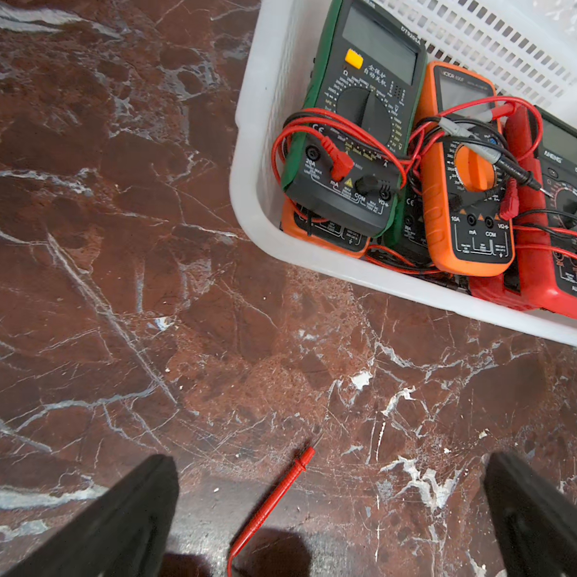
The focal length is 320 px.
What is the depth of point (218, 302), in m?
0.258
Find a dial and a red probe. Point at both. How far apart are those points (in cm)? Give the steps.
Dial: pixel (359, 105), depth ≈ 22.5 cm
Red probe: pixel (299, 467), depth ≈ 25.9 cm
Difference across the image ≈ 25.8 cm
Depth difference = 25.9 - 22.5 = 3.4 cm
Total distance = √(difference across the image² + depth difference²) = √(25.8² + 3.4²) = 26.0 cm
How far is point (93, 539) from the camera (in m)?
0.064
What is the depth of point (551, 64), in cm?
31.5
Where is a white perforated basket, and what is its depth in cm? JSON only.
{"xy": [491, 37], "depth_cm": 29.9}
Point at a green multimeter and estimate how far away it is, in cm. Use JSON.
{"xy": [369, 65], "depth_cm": 23.5}
